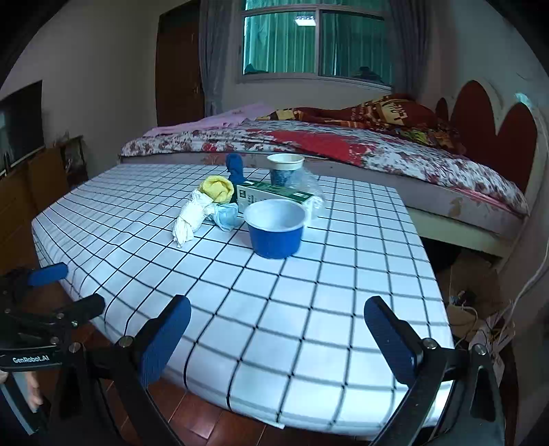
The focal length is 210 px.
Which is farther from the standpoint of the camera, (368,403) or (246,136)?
(246,136)

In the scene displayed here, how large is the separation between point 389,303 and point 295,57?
7.544 feet

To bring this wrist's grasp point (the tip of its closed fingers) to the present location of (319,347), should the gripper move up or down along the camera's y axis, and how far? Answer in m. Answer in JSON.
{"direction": "down", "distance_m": 0.065}

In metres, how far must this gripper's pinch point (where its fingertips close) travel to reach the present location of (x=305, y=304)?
0.096

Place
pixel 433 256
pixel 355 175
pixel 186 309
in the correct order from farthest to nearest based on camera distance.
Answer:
pixel 433 256
pixel 355 175
pixel 186 309

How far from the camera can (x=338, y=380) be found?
14.0cm

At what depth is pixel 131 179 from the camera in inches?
22.70

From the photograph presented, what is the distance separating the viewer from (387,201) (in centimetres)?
42.8

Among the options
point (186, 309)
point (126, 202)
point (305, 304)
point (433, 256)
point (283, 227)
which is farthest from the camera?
point (433, 256)

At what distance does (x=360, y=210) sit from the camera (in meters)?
0.386

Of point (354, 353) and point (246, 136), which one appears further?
point (246, 136)

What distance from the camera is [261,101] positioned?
1.821 m

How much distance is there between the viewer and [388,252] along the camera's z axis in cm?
28.0

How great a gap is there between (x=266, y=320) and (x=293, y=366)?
0.182ft

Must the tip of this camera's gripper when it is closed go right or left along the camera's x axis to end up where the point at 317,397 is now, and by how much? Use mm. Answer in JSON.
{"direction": "right", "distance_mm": 31}

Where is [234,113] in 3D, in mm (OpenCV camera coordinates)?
(-352, -1036, 1543)

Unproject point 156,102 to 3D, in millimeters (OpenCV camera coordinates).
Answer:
(-1584, -1770, 2043)

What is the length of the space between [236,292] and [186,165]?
0.591 meters

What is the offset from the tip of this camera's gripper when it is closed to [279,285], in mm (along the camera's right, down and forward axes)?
(3, 20, 108)

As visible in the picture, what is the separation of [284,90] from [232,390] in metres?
2.216

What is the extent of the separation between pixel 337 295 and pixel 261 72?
2312 mm

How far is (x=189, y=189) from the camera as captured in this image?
1.581ft

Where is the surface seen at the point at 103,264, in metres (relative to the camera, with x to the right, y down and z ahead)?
(-0.277, 0.045, 0.251)

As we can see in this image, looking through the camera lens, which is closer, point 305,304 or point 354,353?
point 354,353

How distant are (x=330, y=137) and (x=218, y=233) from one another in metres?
0.533

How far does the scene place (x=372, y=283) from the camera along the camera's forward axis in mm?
232

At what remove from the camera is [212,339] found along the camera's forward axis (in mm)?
177
